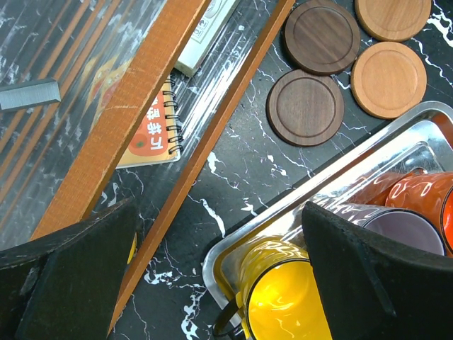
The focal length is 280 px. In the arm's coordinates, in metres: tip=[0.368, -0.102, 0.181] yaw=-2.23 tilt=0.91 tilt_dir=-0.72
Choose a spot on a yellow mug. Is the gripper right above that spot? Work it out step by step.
Yellow mug: pixel (277, 297)
Spot straight below the gripper: (209, 193)
Offset right in the image ~ 0.077 m
Offset up in the image ~ -0.116 m
Image right, in the arm's axes = (cos(yaw), sin(yaw)) = (cos(-2.23), sin(-2.23)) = (-0.612, -0.790)
Image up, in the arm's axes = (-sin(yaw), cos(yaw)) = (0.790, -0.612)
Move = offset right * image right + offset up * image up = 0.077 * (-0.612, -0.790) + (-0.116) * (0.790, -0.612) = (-0.139, 0.010) m
Goal = tip + move = (0.368, -0.102) + (-0.139, 0.010) = (0.229, -0.092) m
Length of the move = sqrt((-0.139)**2 + 0.010**2) = 0.139 m
Lined up (within 0.02 m)? 0.139 >= 0.02, so no
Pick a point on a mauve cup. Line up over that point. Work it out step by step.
Mauve cup: pixel (403, 226)
Spot straight below the gripper: (209, 193)
Offset right in the image ~ 0.178 m
Offset up in the image ~ -0.027 m
Image right, in the arm's axes = (cos(yaw), sin(yaw)) = (cos(-2.23), sin(-2.23)) = (-0.612, -0.790)
Image up, in the arm's axes = (-sin(yaw), cos(yaw)) = (0.790, -0.612)
Move = offset right * image right + offset up * image up = 0.178 * (-0.612, -0.790) + (-0.027) * (0.790, -0.612) = (-0.130, -0.124) m
Goal = tip + move = (0.368, -0.102) + (-0.130, -0.124) = (0.238, -0.226) m
Length of the move = sqrt((-0.130)**2 + (-0.124)**2) = 0.180 m
Lined up already (within 0.02 m)? 0.180 >= 0.02, so no
